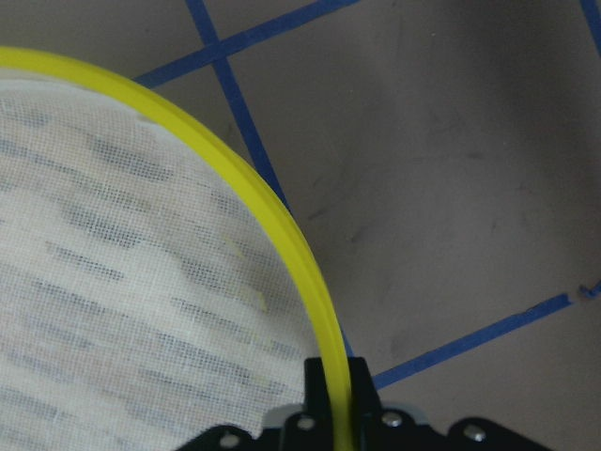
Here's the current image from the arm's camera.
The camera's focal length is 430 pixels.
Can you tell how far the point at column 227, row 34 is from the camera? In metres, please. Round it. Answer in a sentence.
The camera sees the point at column 227, row 34 at a depth of 0.27 m.

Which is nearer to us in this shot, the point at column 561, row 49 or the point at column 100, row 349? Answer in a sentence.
When the point at column 561, row 49 and the point at column 100, row 349 are compared by distance to the camera, the closer is the point at column 100, row 349.

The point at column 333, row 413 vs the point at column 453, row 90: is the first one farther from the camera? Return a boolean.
false

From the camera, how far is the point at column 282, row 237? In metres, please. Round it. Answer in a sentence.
Seen from the camera, the point at column 282, row 237 lies at a depth of 0.13 m.

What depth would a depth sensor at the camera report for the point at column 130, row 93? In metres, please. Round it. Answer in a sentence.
In this image, the depth of the point at column 130, row 93 is roughly 0.12 m.

